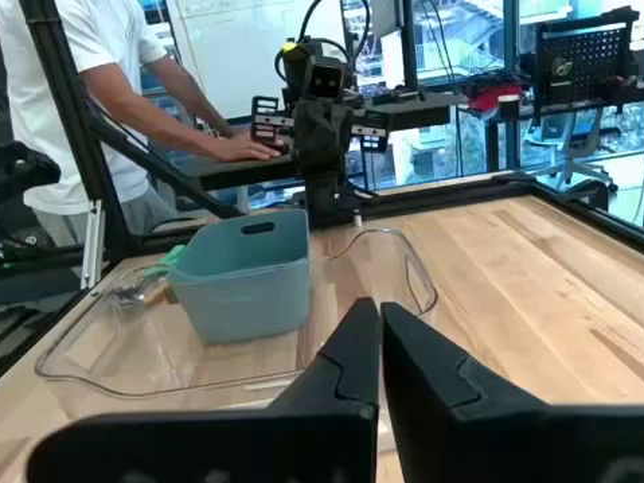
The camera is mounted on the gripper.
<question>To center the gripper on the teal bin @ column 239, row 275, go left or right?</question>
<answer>left</answer>
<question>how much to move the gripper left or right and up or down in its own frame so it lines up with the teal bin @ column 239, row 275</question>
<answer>left by 11.1 centimeters, down by 11.8 centimeters</answer>
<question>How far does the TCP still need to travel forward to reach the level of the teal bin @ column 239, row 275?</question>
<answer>27.8 centimeters</answer>
